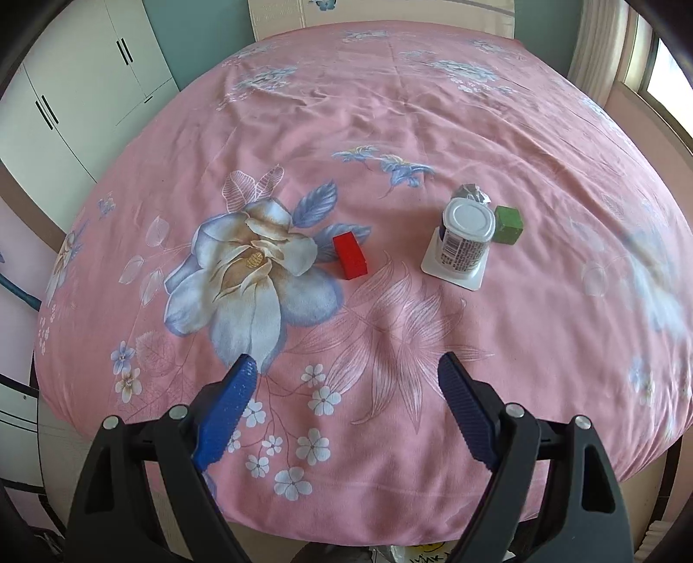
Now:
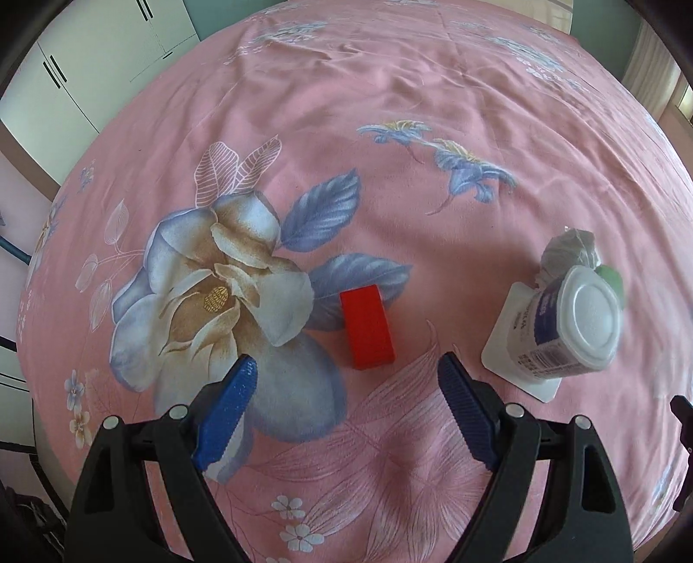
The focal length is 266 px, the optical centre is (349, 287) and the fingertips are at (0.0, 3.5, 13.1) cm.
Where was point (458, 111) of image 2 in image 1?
[398, 133]
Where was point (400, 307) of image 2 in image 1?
[368, 246]
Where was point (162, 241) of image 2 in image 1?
[205, 236]
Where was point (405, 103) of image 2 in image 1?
[361, 133]
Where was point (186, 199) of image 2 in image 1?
[219, 209]
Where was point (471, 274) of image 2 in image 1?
[408, 225]
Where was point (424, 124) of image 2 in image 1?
[374, 147]
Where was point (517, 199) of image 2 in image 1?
[437, 181]
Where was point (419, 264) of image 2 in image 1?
[376, 224]
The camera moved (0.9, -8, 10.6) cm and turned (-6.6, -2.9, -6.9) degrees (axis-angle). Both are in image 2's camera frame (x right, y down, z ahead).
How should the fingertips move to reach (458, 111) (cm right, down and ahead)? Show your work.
Same point in image 1: (398, 133)
Lens distortion: too large to triangulate
Depth by eye ≈ 21.7 cm
Right of the camera ≈ 11.5 cm
Down from the camera ≈ -18.6 cm
Offset = (right, down, depth) - fingertips = (11.5, -18.6, 21.7) - (0.0, 3.5, 13.1) = (11.5, -22.1, 8.6) cm
Between the fingers? no
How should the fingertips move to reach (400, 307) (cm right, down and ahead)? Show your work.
Same point in image 1: (368, 246)
Lens distortion: small
Corrected for the turn = (368, 246) rotated by (6.6, 2.9, 6.9) degrees = (389, 217)
Parallax in y = 217 - 307 = -90 px
Pixels from centre = 217 - 287 = -70 px
Depth = (focal length · move down - pixels from centre · move ahead) / parallax = (266 · (-8) - (-70) · 10.6) / (-90) = (-2128 - (-742)) / (-90) = -1386 / (-90) = 15.4 cm
Right of the camera = (x - centre x) · depth / focal length = (400 - 349) · 15.4 / 266 = 3.0 cm
Down from the camera = (y - centre y) · depth / focal length = (307 - 287) · 15.4 / 266 = 1.2 cm
Offset = (right, down, depth) - fingertips = (3.0, 1.2, 15.4) - (0.0, 3.5, 13.1) = (3.0, -2.3, 2.3) cm
Between the fingers? no
